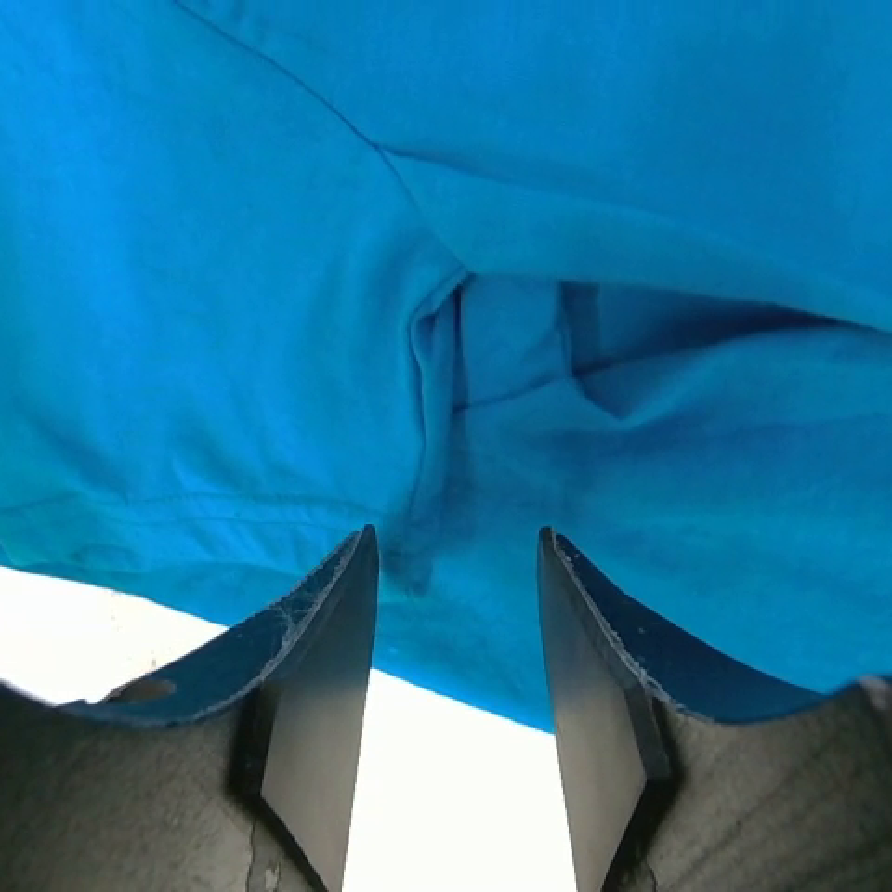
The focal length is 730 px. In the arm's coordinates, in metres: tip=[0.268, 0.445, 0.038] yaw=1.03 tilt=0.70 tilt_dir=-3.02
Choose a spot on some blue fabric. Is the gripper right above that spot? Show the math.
Blue fabric: at (677, 283)
Going straight down, the gripper lands at: (482, 524)
Offset right in the image: about 0.038 m
Offset up in the image: about 0.055 m
Image right, in the arm's axes = (cos(yaw), sin(yaw)) = (cos(1.03), sin(1.03)) = (0.515, 0.857)
Image up, in the arm's axes = (-sin(yaw), cos(yaw)) = (-0.857, 0.515)
Move = offset right * image right + offset up * image up = 0.038 * (0.515, 0.857) + 0.055 * (-0.857, 0.515) = (-0.028, 0.061) m
Goal = tip + move = (0.268, 0.445) + (-0.028, 0.061) = (0.240, 0.506) m
Length of the move = sqrt((-0.028)^2 + 0.061^2) = 0.067 m
Lined up (within 0.02 m)? 0.067 >= 0.02, so no
